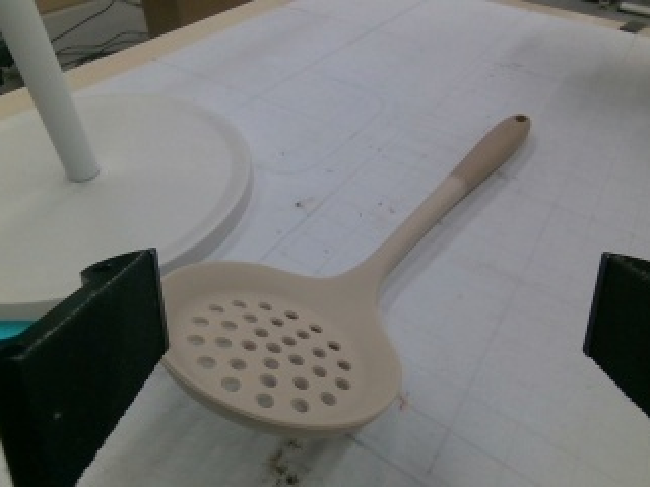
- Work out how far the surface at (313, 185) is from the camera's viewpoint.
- 29.9 cm
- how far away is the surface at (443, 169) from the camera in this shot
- 31.8 cm
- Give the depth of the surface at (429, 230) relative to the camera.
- 27.1 cm
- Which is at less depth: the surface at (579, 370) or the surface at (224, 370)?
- the surface at (224, 370)
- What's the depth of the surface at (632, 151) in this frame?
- 34.3 cm
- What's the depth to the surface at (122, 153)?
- 29.9 cm
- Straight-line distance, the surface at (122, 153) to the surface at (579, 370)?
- 29.9 cm
